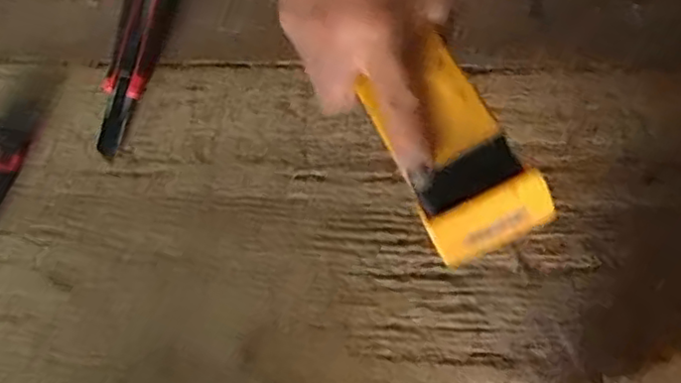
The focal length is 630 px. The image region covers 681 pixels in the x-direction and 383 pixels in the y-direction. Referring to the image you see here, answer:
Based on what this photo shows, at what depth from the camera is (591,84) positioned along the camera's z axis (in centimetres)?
51.1

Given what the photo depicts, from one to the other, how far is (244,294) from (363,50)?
220 mm

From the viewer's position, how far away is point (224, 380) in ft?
1.51

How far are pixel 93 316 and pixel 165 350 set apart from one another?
0.06m

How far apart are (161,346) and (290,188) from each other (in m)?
0.15

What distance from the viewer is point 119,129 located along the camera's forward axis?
476 millimetres

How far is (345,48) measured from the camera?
33.8 cm

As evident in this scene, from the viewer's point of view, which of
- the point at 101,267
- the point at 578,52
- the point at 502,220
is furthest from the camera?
the point at 578,52

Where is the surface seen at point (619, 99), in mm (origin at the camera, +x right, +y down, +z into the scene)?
(218, -73, 512)

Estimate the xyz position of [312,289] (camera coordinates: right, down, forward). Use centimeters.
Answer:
(-2.1, 7.2, 47.4)

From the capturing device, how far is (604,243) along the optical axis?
49.1 cm

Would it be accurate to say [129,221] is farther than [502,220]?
Yes

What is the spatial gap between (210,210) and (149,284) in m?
0.07

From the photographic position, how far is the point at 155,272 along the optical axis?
46.9cm

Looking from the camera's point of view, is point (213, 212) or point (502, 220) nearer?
point (502, 220)

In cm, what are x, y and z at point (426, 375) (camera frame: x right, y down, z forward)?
(6.1, 13.1, 46.8)

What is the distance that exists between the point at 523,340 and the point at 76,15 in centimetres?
42.8

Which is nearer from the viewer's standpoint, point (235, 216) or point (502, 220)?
point (502, 220)

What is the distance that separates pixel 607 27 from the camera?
20.51 inches

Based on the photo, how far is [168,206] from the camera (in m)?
0.48

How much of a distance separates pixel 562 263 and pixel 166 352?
298 millimetres

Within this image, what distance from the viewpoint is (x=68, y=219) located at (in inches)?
18.47

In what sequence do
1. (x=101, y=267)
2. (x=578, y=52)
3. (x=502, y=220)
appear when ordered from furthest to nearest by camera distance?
(x=578, y=52) → (x=101, y=267) → (x=502, y=220)
